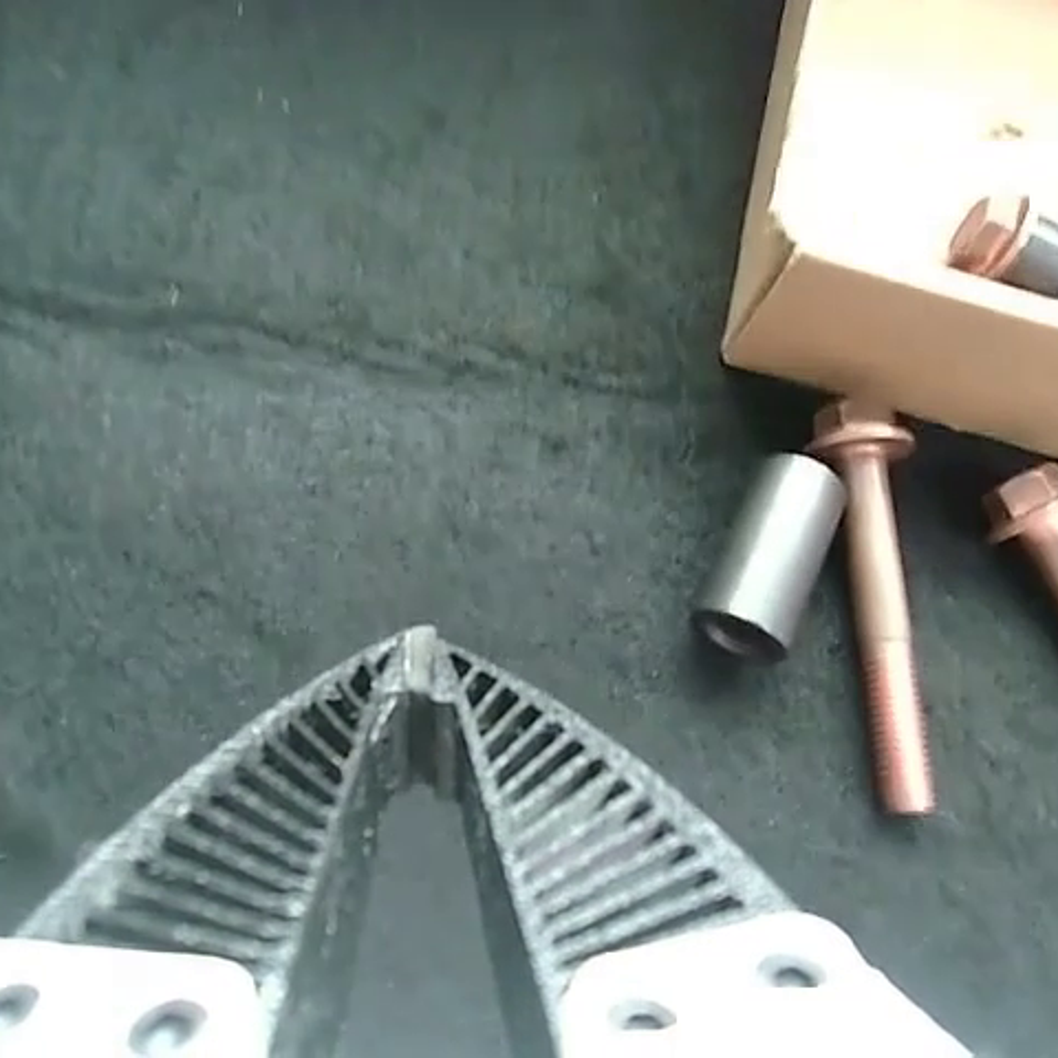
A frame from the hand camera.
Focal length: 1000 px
How much is the width of the loose sleeve? (Unit: mm) Number only.
Answer:
17
Estimate the actual length of the loose sleeve. (Unit: mm) Number only.
Answer:
39
camera to the bolts distance pls
(Unit: mm) Number only.
Answer:
182
